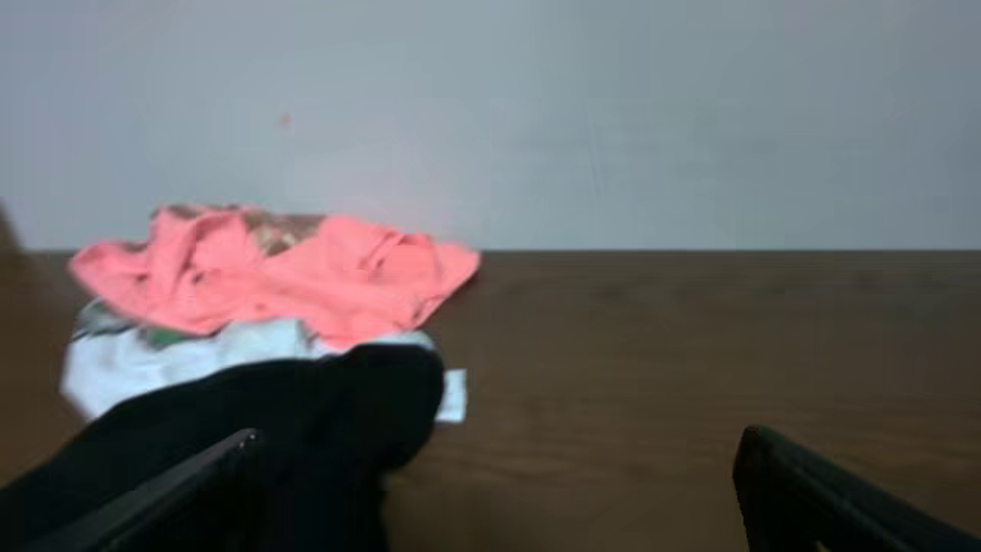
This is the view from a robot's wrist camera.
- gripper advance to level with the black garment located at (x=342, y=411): 0.211 metres
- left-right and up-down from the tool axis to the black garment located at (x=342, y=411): Left 0.110 metres, down 0.176 metres
